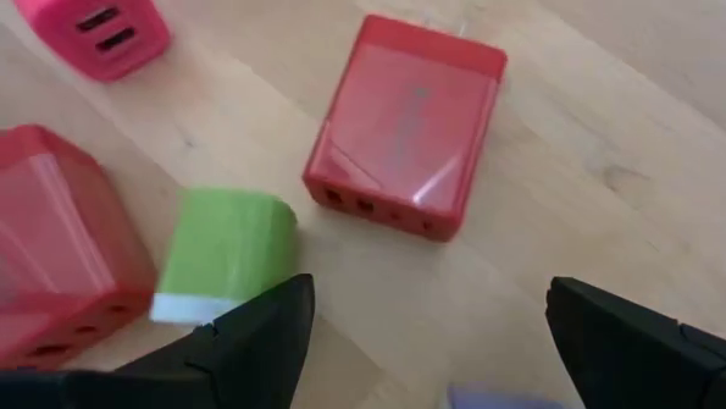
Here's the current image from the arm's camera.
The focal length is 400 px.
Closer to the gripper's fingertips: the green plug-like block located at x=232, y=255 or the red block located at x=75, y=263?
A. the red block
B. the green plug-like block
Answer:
B
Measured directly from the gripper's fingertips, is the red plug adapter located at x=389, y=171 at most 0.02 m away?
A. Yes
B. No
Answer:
B
